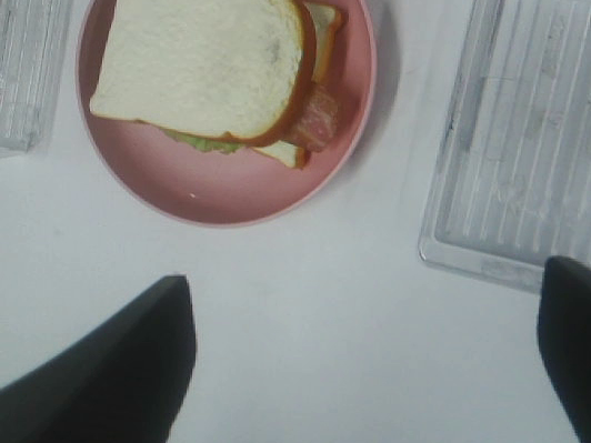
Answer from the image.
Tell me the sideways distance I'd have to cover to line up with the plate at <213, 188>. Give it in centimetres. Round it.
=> left 10
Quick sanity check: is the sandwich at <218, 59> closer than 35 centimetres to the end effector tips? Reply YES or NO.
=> YES
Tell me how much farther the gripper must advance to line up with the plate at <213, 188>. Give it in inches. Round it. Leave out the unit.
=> 10
